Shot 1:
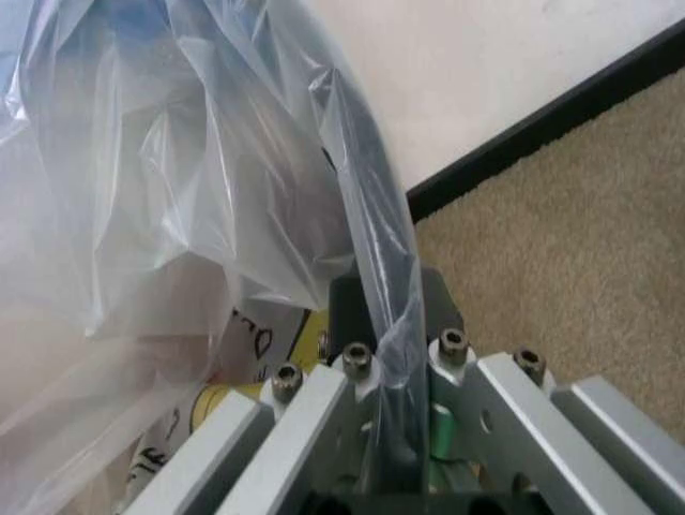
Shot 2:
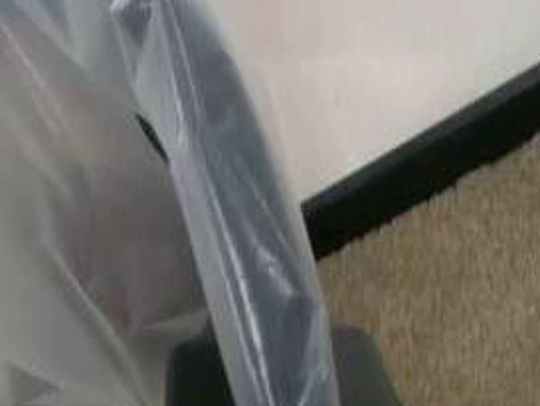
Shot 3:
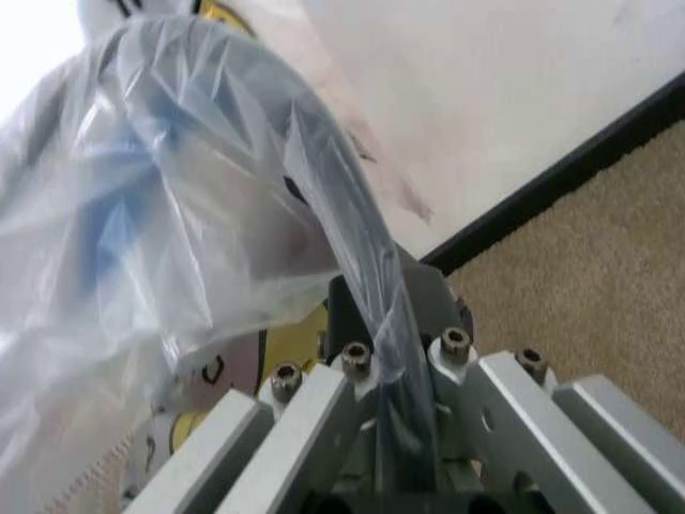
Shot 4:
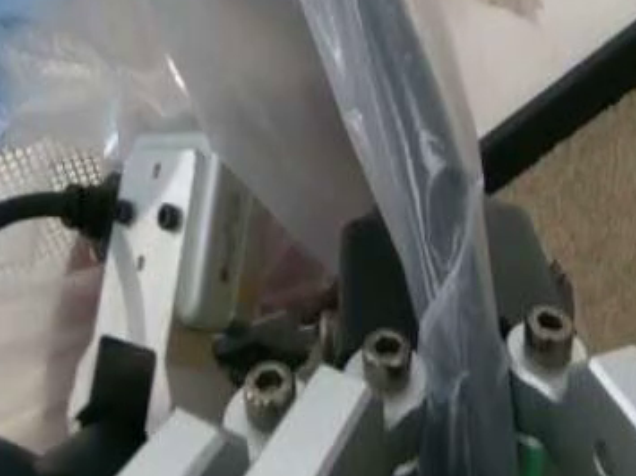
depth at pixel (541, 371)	8.8 centimetres
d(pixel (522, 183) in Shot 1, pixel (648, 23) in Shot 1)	18.6 centimetres
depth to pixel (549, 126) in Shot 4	51.5 centimetres
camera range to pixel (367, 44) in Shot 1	37.9 centimetres
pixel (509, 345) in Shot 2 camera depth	46.1 centimetres
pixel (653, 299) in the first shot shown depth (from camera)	35.8 centimetres
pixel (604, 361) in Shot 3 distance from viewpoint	38.9 centimetres
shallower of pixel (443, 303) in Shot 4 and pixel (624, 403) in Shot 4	pixel (624, 403) in Shot 4
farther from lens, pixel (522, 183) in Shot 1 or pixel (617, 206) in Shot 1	pixel (522, 183) in Shot 1
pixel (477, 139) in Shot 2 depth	52.0 centimetres
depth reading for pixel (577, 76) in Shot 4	48.7 centimetres
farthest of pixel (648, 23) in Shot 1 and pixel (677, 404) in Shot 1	pixel (648, 23) in Shot 1
